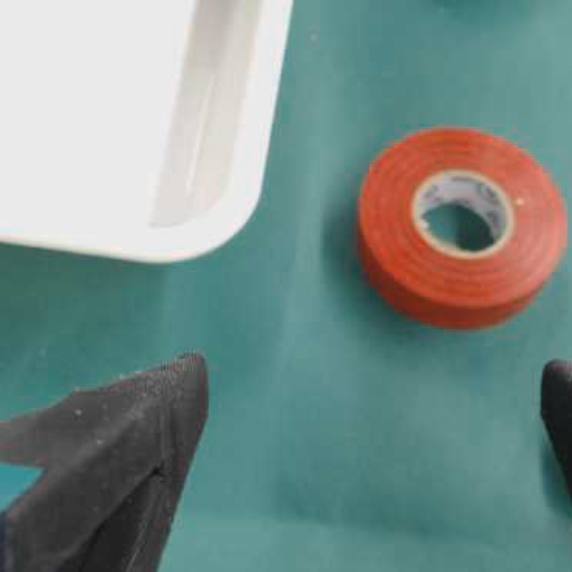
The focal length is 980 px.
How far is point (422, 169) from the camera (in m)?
0.344
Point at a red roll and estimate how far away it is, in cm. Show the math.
Location: (442, 285)
Endpoints: (359, 228), (566, 228)
Span in the image = 566 - 359 = 207 px
Physical span ~ 7.2 cm
Depth = focal length * physical span / span in the image = 980 * 7.2 / 207 = 34.1 cm
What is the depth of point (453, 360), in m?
0.333
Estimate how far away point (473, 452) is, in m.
0.319
